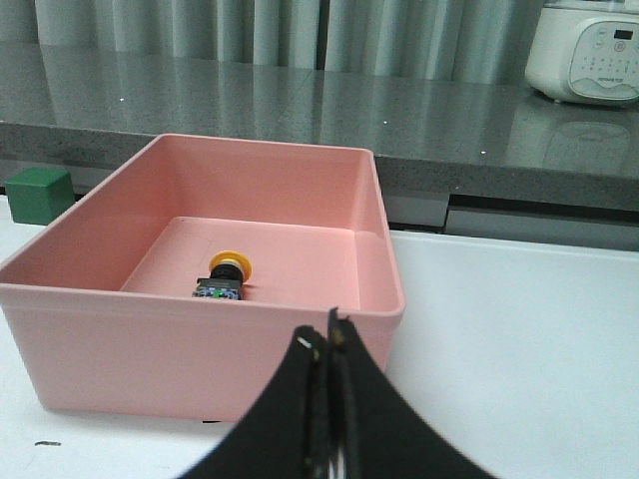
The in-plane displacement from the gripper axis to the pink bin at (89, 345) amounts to 13.8 centimeters to the left and 9.6 centimeters down.
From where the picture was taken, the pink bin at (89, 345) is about 29.1 centimeters away.
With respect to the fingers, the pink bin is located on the left.
